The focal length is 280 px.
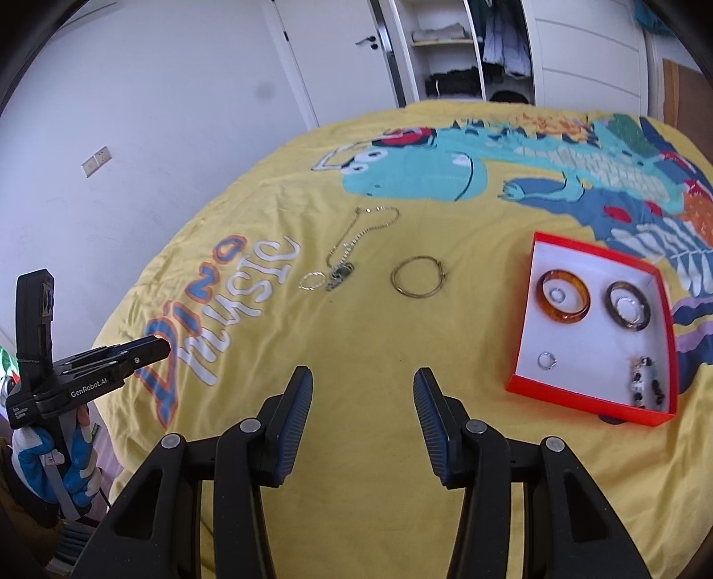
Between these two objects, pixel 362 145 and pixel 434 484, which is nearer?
pixel 434 484

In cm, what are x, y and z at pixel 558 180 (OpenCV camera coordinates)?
(38.5, -24.4, 40.1)

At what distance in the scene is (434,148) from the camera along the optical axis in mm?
594

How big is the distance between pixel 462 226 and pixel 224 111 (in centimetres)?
185.9

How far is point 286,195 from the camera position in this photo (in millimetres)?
600

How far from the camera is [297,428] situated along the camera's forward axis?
88 millimetres

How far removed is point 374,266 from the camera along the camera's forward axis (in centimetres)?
38.1

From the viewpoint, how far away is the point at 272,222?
52.6cm

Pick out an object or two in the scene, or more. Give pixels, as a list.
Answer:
- red box [526,338]
- dark bangle [628,305]
- white wall [133,133]
- amber bangle [563,297]
- small silver ring [547,360]

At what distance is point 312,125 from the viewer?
2062mm

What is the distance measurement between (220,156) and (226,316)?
5.260 ft

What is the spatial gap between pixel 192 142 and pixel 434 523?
6.234 feet

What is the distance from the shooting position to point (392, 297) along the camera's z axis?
338 mm

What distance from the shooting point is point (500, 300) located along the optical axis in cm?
29.0

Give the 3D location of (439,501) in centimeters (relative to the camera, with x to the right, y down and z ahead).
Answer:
(6.3, 16.5, 17.9)

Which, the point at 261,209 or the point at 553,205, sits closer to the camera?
the point at 553,205

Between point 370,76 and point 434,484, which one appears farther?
point 370,76

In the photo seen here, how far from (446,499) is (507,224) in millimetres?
365
